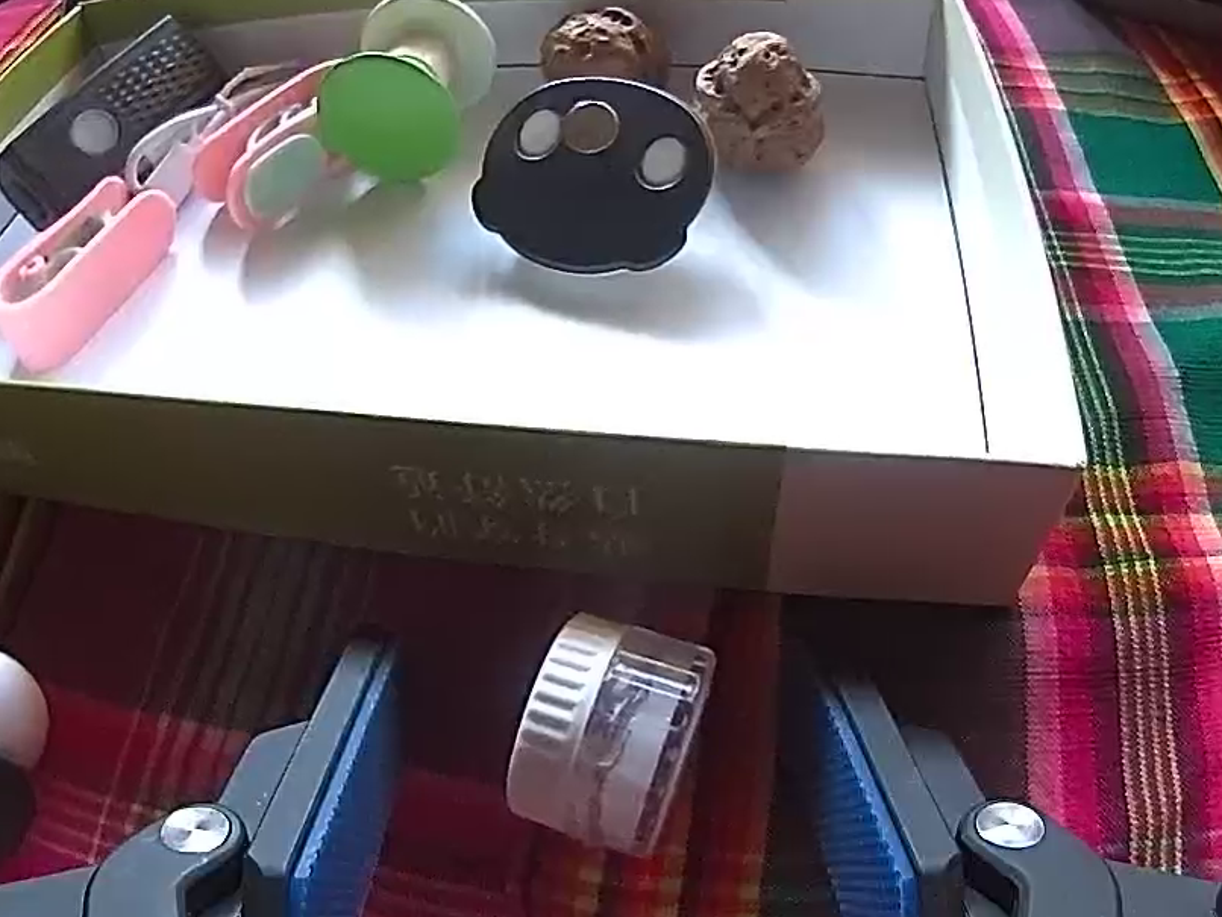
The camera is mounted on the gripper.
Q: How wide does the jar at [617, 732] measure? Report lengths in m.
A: 0.019 metres.
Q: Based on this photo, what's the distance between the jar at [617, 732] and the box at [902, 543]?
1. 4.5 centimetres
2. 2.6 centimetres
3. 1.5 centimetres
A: 1.
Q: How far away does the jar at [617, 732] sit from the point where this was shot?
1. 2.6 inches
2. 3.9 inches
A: 2.
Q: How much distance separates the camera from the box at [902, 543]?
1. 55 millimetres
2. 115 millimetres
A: 2.
